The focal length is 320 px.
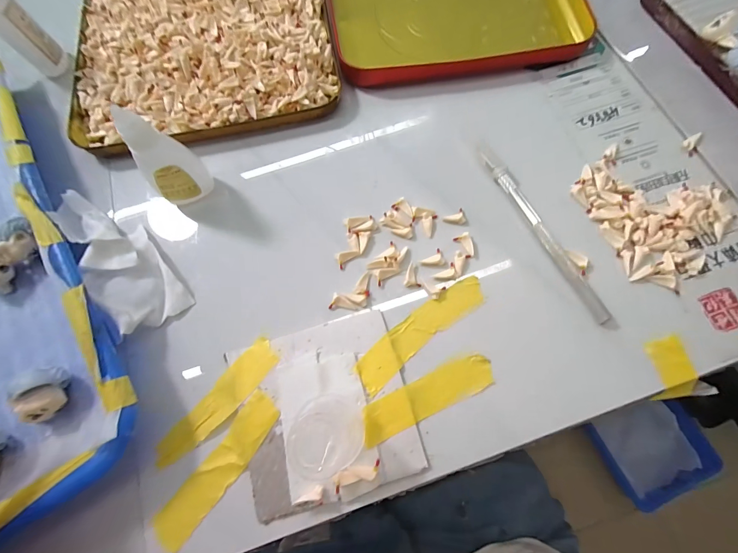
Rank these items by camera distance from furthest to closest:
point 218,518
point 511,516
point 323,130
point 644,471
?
point 644,471
point 511,516
point 323,130
point 218,518

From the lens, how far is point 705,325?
18.7 cm

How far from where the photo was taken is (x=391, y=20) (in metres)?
0.274

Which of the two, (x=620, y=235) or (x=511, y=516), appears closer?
(x=620, y=235)

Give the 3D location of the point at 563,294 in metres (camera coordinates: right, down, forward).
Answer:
(0.118, 0.011, 0.193)

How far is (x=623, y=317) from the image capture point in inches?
7.49

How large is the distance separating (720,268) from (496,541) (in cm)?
27.6

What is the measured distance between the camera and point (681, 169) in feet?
0.711

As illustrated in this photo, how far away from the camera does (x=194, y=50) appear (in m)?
0.239

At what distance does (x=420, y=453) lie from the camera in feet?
0.558

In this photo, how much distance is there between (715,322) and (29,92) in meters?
0.513

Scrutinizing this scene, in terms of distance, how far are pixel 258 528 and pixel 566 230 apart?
0.815ft

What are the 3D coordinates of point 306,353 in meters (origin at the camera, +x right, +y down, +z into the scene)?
(-0.037, 0.045, 0.187)

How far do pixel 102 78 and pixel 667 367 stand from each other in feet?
1.411

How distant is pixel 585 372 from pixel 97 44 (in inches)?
16.80

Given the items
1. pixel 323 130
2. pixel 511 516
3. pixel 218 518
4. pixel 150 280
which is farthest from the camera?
pixel 511 516

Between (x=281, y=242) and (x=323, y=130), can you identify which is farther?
(x=323, y=130)

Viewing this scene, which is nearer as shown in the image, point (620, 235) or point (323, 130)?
point (620, 235)

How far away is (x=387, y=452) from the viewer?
0.170 m

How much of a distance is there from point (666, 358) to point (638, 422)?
0.888m

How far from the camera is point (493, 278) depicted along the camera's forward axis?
199mm

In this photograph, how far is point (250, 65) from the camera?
23.7cm

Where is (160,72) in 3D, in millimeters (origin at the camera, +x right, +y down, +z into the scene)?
(-160, -157, 244)
